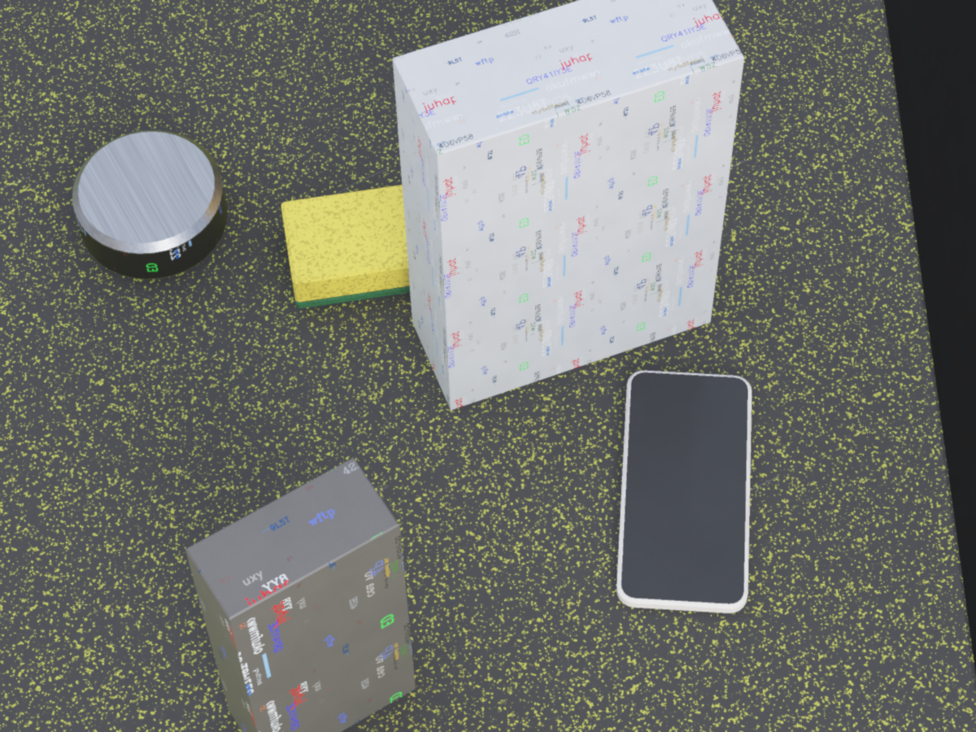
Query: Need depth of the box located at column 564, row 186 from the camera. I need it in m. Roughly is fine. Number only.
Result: 1.2
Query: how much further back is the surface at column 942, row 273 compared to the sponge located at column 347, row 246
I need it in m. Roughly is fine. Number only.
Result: 0.9
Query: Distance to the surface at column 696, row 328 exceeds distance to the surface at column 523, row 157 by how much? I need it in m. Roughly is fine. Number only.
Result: 0.2
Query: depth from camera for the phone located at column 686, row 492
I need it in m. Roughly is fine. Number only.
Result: 1.3
